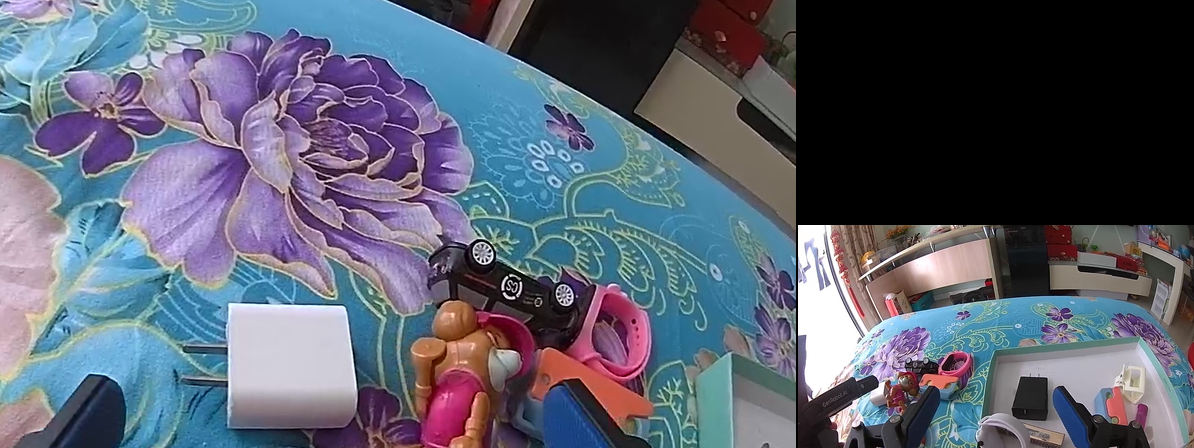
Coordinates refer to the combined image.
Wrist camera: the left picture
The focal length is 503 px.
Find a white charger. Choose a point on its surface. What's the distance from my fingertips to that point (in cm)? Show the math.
Where the fingertips would meet: pixel (328, 363), depth ≈ 13.1 cm
White charger: pixel (292, 365), depth ≈ 15.8 cm
Ahead = object depth - fingertip depth = 15.8 - 13.1 = 2.7 cm
Right of the fingertips ≈ -1.2 cm
Down from the fingertips ≈ 0.8 cm
Straight-line distance = sqrt(ahead^2 + right^2 + down^2) = sqrt(2.7^2 + (-1.2)^2 + 0.8^2) = 3.1 cm
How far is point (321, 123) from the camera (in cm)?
27.8
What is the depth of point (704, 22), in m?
1.04
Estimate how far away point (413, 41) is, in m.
0.37
